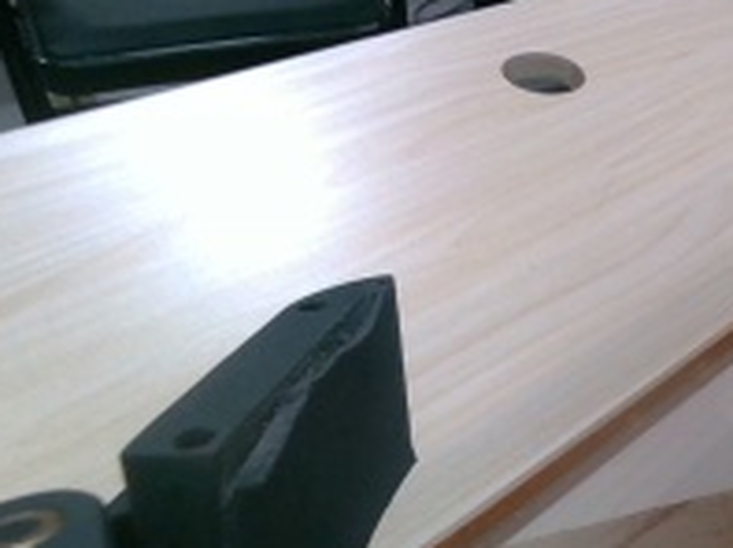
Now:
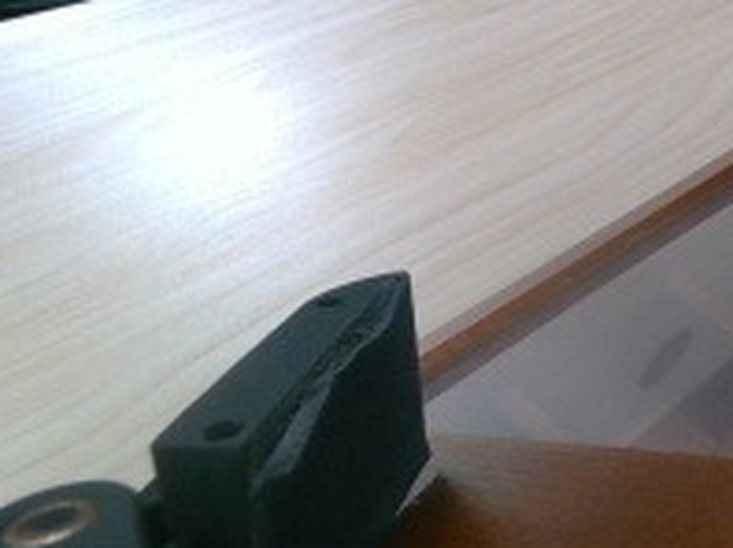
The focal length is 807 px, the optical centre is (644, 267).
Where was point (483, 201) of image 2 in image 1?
[542, 309]
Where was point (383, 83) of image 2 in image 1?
[444, 181]
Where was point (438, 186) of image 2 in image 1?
[499, 292]
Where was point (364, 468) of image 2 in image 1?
on the gripper
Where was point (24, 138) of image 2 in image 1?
[103, 234]
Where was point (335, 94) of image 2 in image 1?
[398, 192]
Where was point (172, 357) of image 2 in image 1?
hidden
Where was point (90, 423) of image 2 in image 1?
hidden
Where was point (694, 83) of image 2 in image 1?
out of view
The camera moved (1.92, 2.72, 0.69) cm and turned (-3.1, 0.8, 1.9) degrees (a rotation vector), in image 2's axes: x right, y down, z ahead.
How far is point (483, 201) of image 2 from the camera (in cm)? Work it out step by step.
Same point in image 1: (542, 309)
Lens distortion: small
With the camera's turn undone = (542, 309) rotated by (3.1, -0.8, -1.9) degrees = (531, 269)
Shift in y = 269 − 201 = 68 px
Pixels from centre = 269 − 267 = 2 px
Depth = (focal length × move down − pixels from centre × move ahead) / shift = (807 × 2.72 − 2 × 0.69) / 68 = (2195.04 − 1.38) / 68 = 2193.66 / 68 = 32.3 cm
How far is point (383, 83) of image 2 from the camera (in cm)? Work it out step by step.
Same point in image 1: (444, 181)
Lens distortion: small
With the camera's turn undone = (444, 181) rotated by (3.1, -0.8, -1.9) degrees = (427, 143)
Shift in y = 143 − 83 = 60 px
Pixels from centre = 143 − 267 = -124 px
Depth = (focal length × move down − pixels from centre × move ahead) / shift = (807 × 2.72 − (-124) × 0.69) / 60 = (2195.04 − (-85.56)) / 60 = 2280.6 / 60 = 38.0 cm
